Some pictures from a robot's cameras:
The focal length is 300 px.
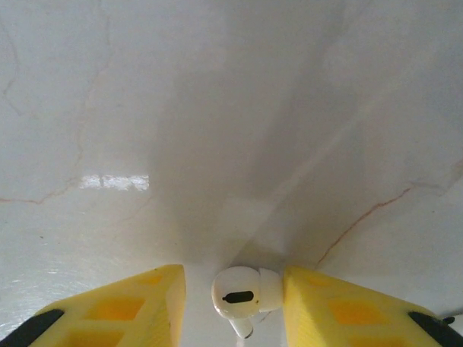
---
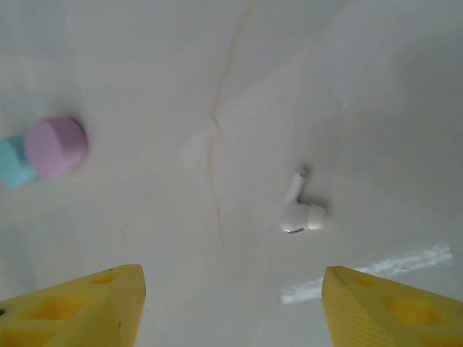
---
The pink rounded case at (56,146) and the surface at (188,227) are 11.6 centimeters apart.
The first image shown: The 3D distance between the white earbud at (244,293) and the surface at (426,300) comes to 6.1 centimeters.
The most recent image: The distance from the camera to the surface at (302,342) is 18.4 centimeters.
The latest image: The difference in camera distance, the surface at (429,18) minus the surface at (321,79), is -2.5 centimeters.
